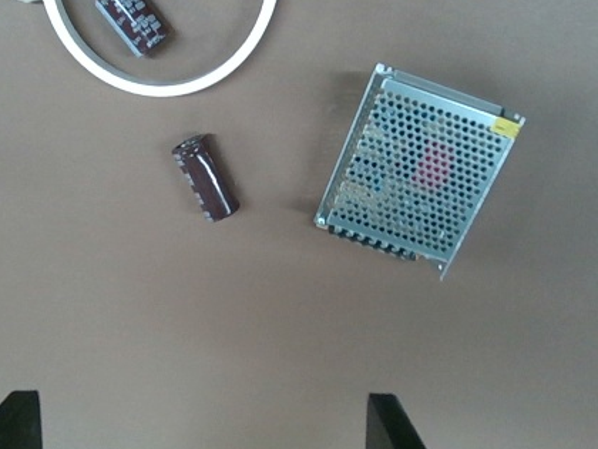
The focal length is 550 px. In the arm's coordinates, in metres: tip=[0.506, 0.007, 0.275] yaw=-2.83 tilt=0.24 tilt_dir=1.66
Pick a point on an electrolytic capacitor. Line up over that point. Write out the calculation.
Electrolytic capacitor: at (205, 178)
Where the gripper would land: (243, 177)
Offset right in the image ≈ -0.028 m
Offset up in the image ≈ 0.006 m
Image right, in the arm's axes = (cos(yaw), sin(yaw)) = (cos(-2.83), sin(-2.83)) = (-0.952, -0.307)
Image up, in the arm's axes = (-sin(yaw), cos(yaw)) = (0.307, -0.952)
Move = offset right × image right + offset up × image up = -0.028 × (-0.952, -0.307) + 0.006 × (0.307, -0.952) = (0.028, 0.003) m
Target = tip + move = (0.506, 0.007) + (0.028, 0.003) = (0.534, 0.010) m
Distance to move = √(0.028² + 0.003²) = 0.028 m
Lined up before the move (within 0.02 m)? 0.028 ≥ 0.02, so no
